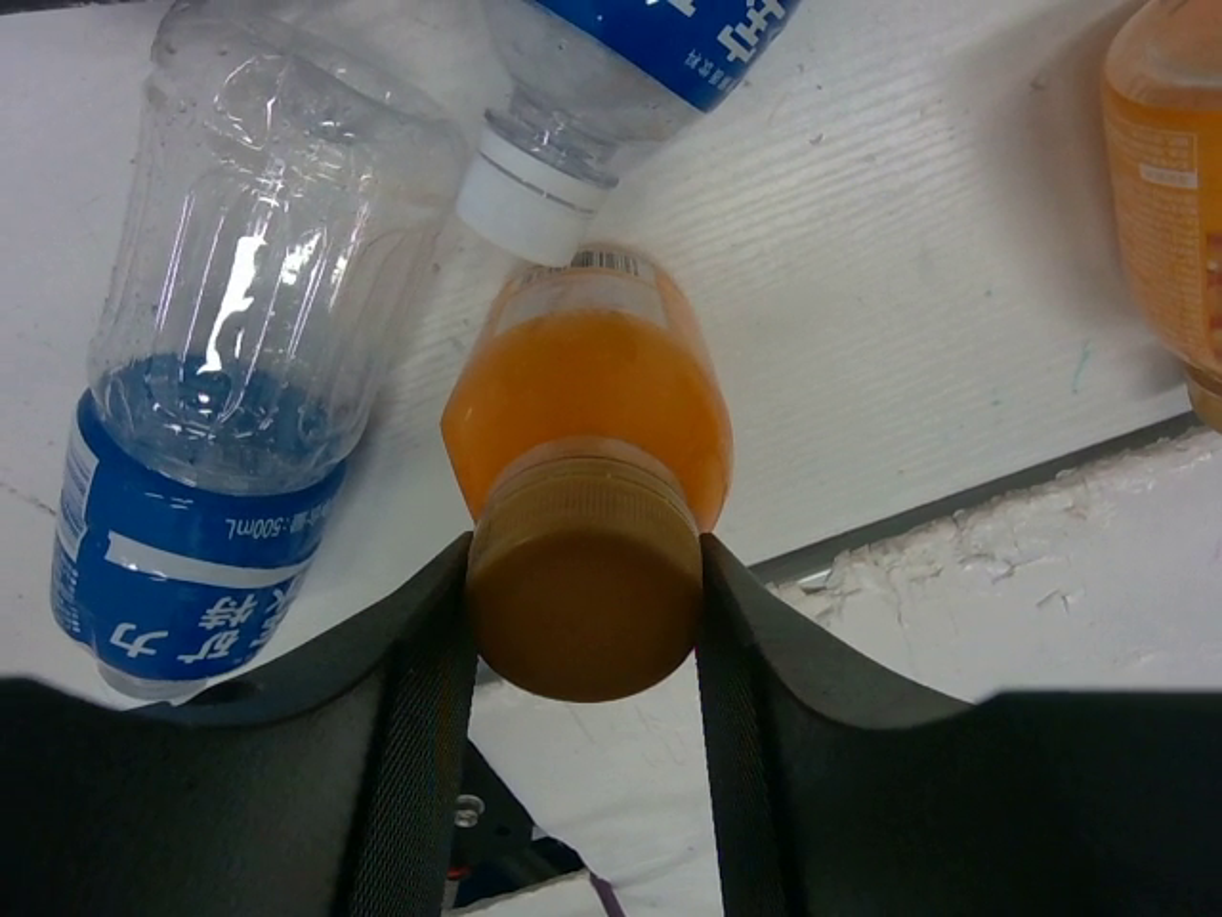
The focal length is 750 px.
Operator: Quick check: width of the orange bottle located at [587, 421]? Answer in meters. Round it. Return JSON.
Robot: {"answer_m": 0.06}
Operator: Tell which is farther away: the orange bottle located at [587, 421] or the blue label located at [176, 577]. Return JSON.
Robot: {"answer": "blue label"}
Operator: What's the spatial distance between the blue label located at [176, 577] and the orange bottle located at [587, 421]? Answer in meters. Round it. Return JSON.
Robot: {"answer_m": 0.11}
